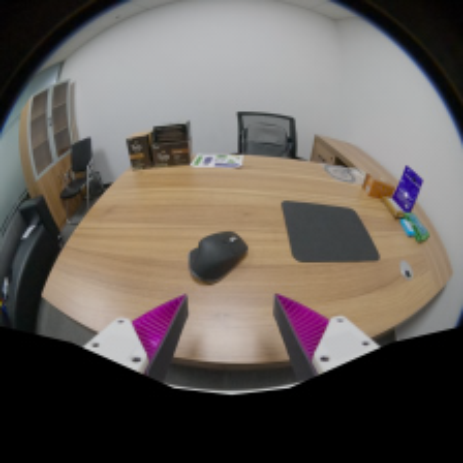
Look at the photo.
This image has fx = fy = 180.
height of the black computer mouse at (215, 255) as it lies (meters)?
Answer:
0.050 meters.
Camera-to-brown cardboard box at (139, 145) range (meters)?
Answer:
0.568 meters.
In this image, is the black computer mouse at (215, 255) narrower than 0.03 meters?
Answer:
Nope.
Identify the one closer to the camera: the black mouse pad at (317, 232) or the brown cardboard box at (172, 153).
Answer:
The black mouse pad.
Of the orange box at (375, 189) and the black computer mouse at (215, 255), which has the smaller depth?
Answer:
The black computer mouse.
